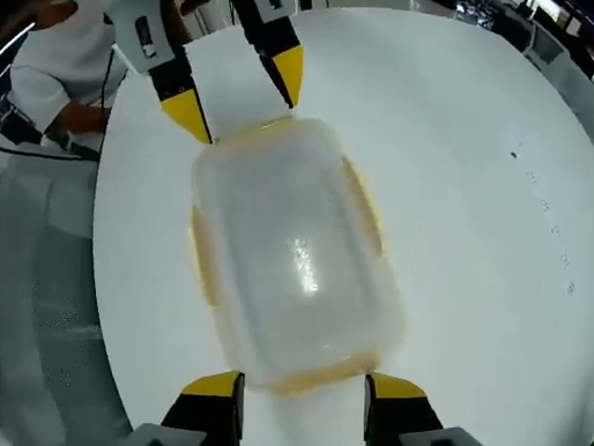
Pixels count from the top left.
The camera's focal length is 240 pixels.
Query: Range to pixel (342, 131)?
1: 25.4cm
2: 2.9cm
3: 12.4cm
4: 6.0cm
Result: 1
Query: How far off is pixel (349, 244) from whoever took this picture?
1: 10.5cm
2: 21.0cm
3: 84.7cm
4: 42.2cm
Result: 2
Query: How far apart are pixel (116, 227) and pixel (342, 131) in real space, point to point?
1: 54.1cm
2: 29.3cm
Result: 2
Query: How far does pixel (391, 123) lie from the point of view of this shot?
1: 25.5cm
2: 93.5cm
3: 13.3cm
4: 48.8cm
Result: 1
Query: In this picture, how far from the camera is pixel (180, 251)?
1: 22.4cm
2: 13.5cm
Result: 1
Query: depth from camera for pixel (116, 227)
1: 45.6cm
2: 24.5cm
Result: 2
